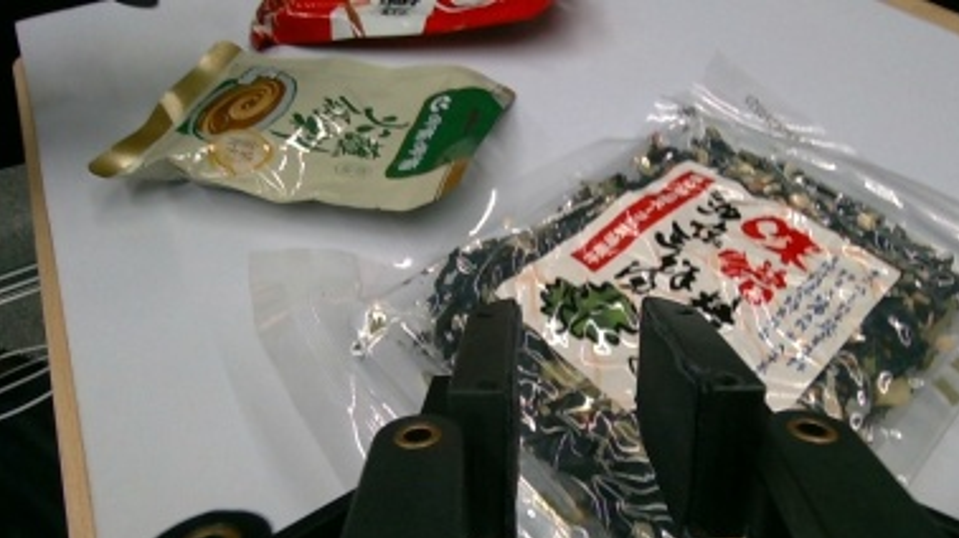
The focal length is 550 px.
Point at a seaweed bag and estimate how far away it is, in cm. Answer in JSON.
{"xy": [729, 214], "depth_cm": 22.6}
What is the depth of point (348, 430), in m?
0.187
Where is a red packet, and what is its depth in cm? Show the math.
Pixel: (285, 26)
Endpoints: (252, 25), (488, 25)
Apparent span = 488 - 252 = 236 px
True span ≈ 14.8 cm
Distance from the camera = focal length · true span / apparent span = 550 · 14.8 / 236 = 34.5 cm
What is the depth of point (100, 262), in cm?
23.7
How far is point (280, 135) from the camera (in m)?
0.267
